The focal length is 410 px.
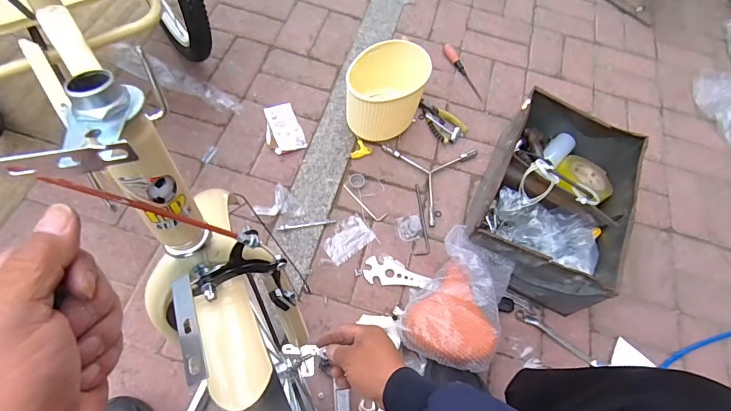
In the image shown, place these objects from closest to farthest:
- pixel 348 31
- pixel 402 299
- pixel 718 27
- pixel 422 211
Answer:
pixel 402 299, pixel 422 211, pixel 348 31, pixel 718 27

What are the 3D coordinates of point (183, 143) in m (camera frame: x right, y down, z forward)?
(-0.405, -0.138, 0.920)

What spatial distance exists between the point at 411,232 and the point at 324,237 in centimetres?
19.3

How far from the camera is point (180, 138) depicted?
3.032 ft

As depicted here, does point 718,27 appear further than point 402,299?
Yes

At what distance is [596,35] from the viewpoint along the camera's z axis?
49.71 inches

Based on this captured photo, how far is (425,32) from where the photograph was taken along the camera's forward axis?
117.4cm

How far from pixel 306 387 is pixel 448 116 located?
0.70 m

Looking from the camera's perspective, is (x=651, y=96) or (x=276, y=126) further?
(x=651, y=96)

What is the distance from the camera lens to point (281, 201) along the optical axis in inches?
34.56

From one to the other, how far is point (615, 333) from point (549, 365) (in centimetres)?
16.6

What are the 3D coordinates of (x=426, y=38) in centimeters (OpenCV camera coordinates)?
(17.2, -47.2, 116.7)

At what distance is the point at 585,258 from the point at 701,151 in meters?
0.59

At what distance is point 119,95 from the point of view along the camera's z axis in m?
0.24

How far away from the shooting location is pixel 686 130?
112.7cm

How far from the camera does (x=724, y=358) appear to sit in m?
0.85

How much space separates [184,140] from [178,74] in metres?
0.17

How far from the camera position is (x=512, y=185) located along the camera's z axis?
0.86 meters

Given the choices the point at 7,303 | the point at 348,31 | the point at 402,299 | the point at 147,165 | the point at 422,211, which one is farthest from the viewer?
the point at 348,31

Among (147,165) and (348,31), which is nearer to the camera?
(147,165)

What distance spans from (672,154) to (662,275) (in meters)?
0.35

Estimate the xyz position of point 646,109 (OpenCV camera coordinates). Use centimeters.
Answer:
(77.7, -26.4, 114.1)

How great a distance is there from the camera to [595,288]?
2.438 ft
